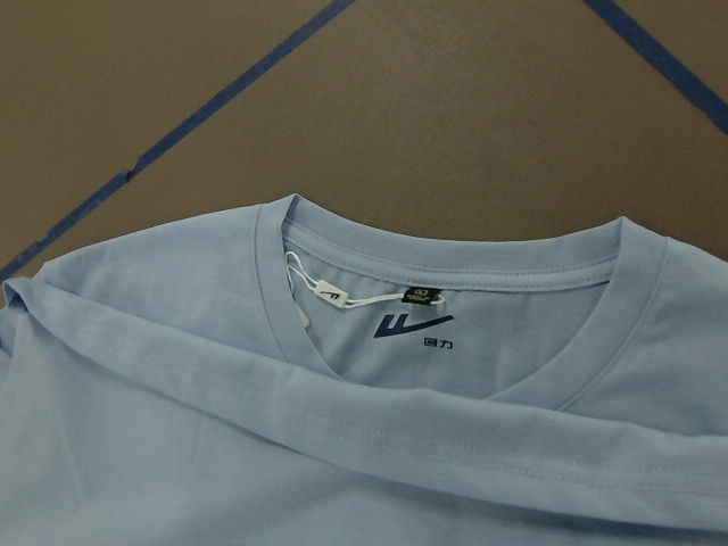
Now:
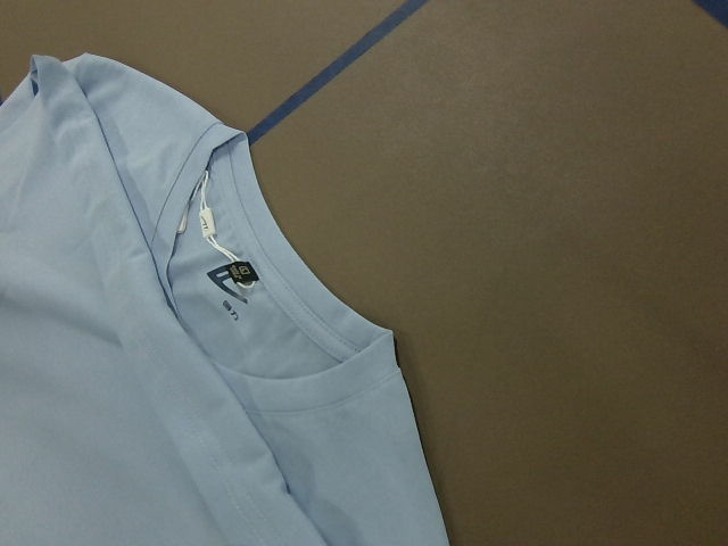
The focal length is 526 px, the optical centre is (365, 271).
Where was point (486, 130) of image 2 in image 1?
[401, 130]
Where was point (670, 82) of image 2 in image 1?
[569, 89]
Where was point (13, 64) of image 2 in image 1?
out of view
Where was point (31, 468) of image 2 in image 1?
out of view
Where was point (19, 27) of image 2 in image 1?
out of view
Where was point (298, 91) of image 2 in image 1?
[227, 87]
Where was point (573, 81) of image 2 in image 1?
[483, 85]
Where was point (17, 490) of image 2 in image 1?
out of view
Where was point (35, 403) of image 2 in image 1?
out of view
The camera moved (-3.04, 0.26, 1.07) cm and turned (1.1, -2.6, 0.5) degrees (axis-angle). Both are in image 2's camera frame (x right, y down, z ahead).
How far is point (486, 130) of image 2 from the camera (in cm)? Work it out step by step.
Same point in image 1: (401, 130)
Lens distortion: small
Without the rotation = (401, 130) rotated by (-1.1, 2.6, -0.5) degrees = (424, 140)
Disparity in x = 424 - 486 = -62 px
Pixels from centre = 424 - 365 = 59 px
Depth = (focal length × move right - pixels from centre × move ahead) / disparity = (526 × (-3.04) - 59 × 1.07) / (-62) = (-1599.04 - 63.13) / (-62) = -1662.17 / (-62) = 26.8 cm
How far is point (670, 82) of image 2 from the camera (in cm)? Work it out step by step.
Same point in image 1: (569, 89)
Lens distortion: small
Without the rotation = (569, 89) rotated by (-1.1, 2.6, -0.5) degrees = (594, 95)
Disparity in x = 594 - 670 = -76 px
Pixels from centre = 594 - 365 = 229 px
Depth = (focal length × move right - pixels from centre × move ahead) / disparity = (526 × (-3.04) - 229 × 1.07) / (-76) = (-1599.04 - 245.03) / (-76) = -1844.07 / (-76) = 24.3 cm
